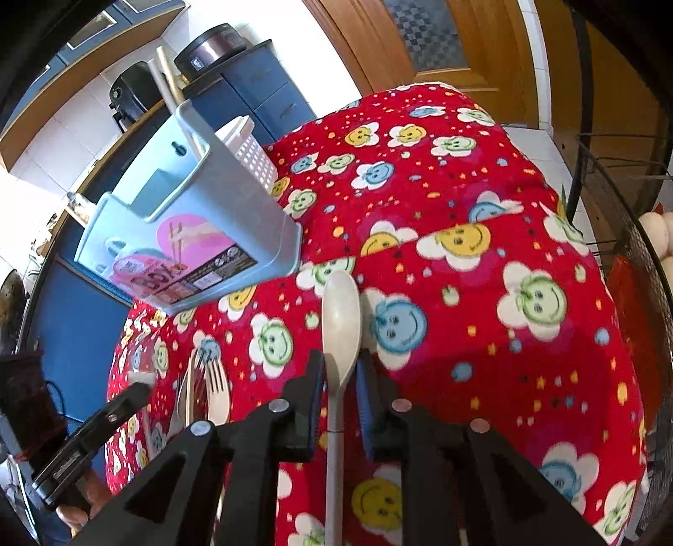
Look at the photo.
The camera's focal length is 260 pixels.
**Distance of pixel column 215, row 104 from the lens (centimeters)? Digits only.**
66.4

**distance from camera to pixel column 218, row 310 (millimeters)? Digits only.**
185

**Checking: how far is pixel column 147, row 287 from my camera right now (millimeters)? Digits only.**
184

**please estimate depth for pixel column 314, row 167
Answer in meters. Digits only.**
0.252

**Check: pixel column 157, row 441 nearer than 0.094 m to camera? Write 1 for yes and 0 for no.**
0

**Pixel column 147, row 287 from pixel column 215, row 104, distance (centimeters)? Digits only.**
86.4

